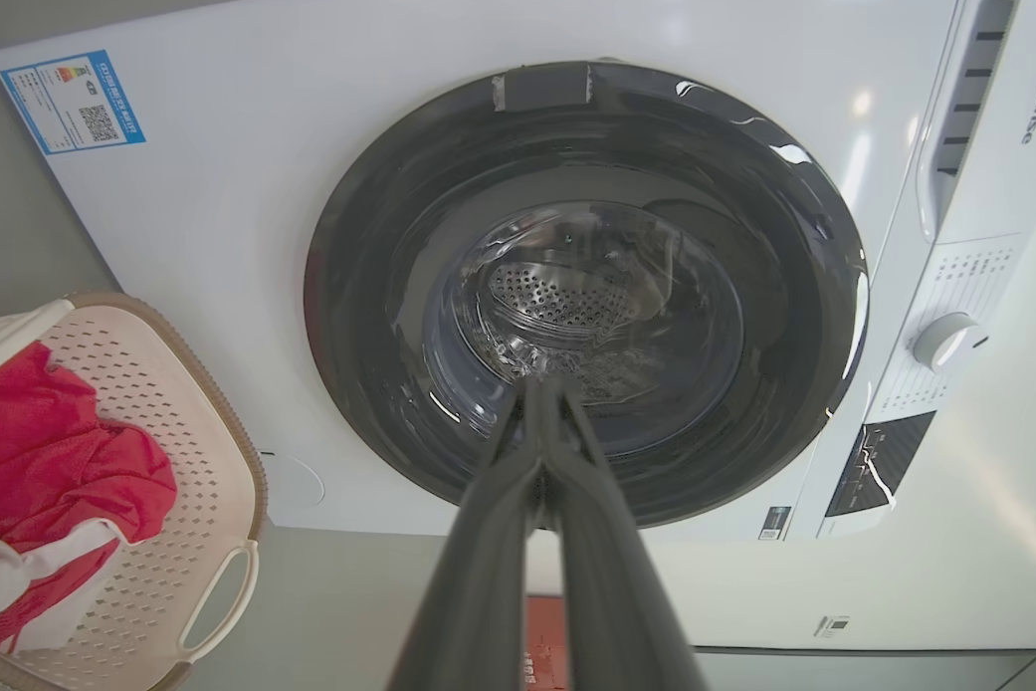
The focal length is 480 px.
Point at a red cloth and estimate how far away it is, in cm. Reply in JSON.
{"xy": [28, 468], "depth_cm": 34.3}
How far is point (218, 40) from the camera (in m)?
0.337
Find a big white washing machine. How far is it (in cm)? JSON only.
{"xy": [444, 184], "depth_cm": 36.4}
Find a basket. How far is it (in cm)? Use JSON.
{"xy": [107, 336], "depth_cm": 37.3}
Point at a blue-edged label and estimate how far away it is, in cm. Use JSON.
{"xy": [64, 90], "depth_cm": 36.6}
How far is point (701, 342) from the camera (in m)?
0.466
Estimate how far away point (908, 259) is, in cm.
38.8
